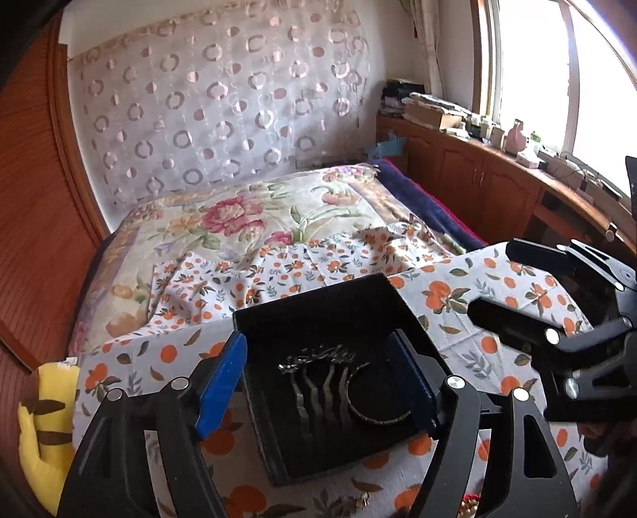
Estimate the distance between the camera and point x=393, y=138. Answer in centimeters. Answer in a sentence.
That's 167.4 cm.

i need the depth for point x=407, y=188
Answer in centimeters. Tell me briefly.
Approximately 106.1 cm.

Let me know whether point x=286, y=306 is farther from the camera than 40 cm. Reply YES or NO.
NO

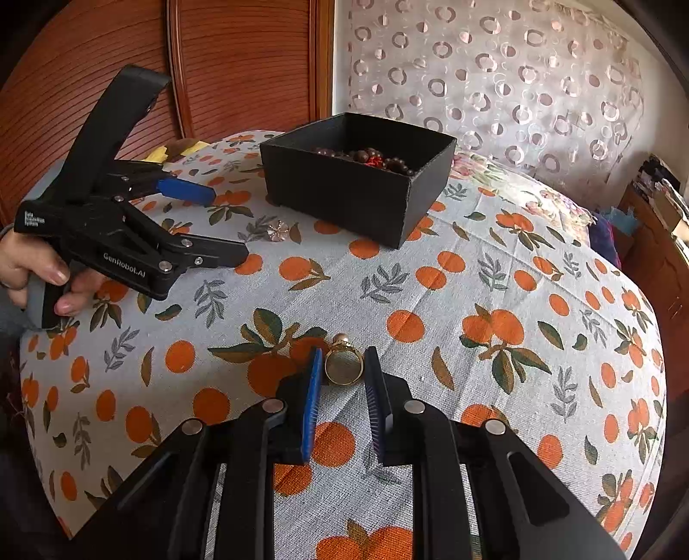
Estimate the distance between the camera and point x=154, y=293. Answer in centimeters. Answer in a sentence.
That's 11.5 cm.

i need the depth for point x=431, y=323
Answer in centimeters. Tell me briefly.
Approximately 14.4 cm.

Let me know whether point x=237, y=395 is farther from the camera than 17 cm. Reply YES or NO.
NO

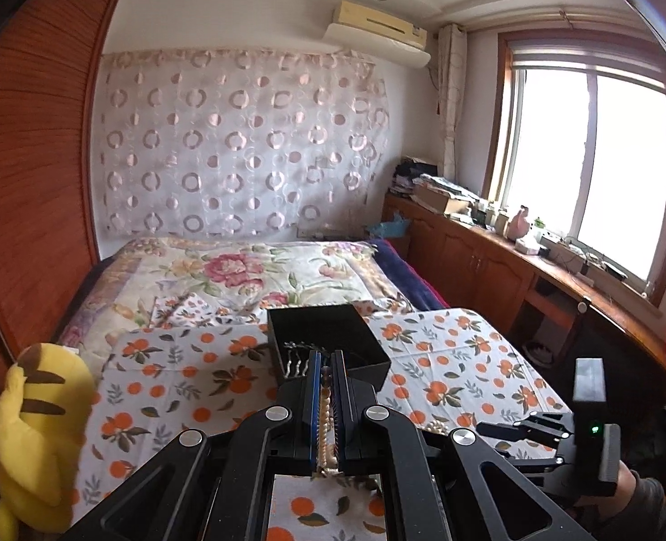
Estimate the distance between the camera and point x=362, y=394. Answer in centimeters. Answer in a sentence.
That's 8.9 cm.

i need the depth for point x=491, y=384
Answer in centimeters. Tell me briefly.
Approximately 35.5 cm.

Let me know whether point x=336, y=292 is farther from the camera than 45 cm. Reply YES or NO.
YES

